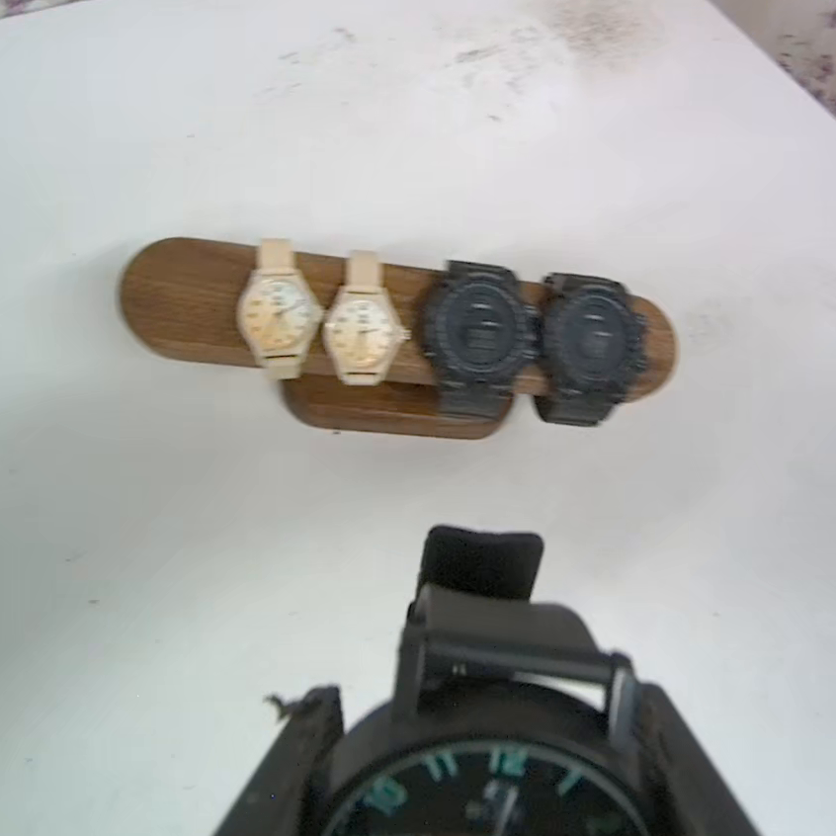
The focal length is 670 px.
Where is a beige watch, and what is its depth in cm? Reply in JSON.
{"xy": [364, 332], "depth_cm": 28.9}
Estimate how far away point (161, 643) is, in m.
0.295
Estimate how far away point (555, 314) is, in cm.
30.1
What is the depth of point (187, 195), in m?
0.409
